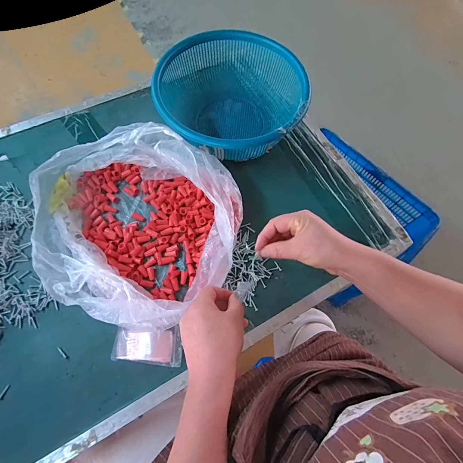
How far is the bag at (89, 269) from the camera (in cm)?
47.2
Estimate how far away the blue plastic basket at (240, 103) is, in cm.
55.7
